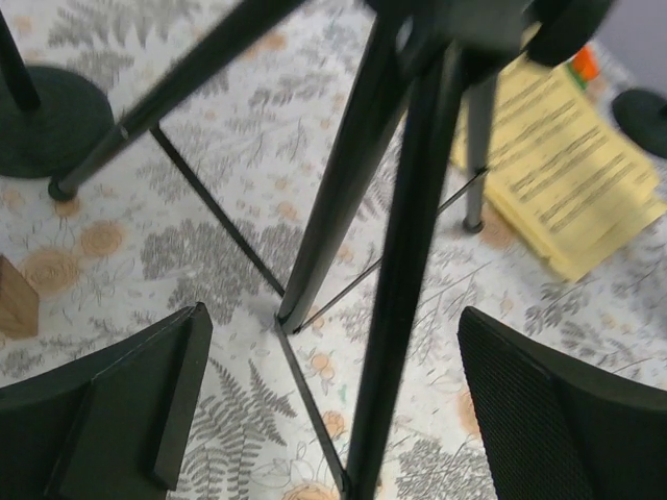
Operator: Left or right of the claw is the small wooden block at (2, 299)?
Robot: The small wooden block at (2, 299) is positioned to the gripper's left.
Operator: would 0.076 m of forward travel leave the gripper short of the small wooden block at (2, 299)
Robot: No
